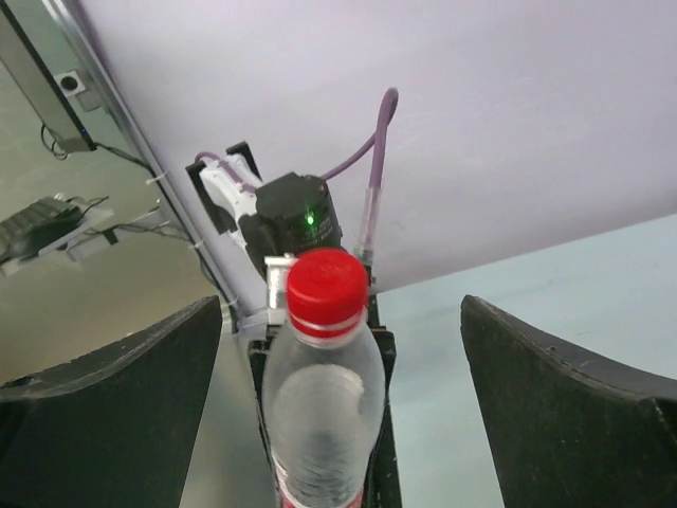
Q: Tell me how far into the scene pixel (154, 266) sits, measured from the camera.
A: Somewhere near 98.9 cm.
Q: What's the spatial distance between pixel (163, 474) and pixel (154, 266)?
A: It's about 97.6 cm.
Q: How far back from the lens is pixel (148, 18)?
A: That's 69.2 cm.
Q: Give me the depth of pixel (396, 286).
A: Depth: 96.9 cm.
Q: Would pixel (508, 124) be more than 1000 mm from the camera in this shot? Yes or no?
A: No
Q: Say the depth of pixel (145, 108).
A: About 76.8 cm from the camera.
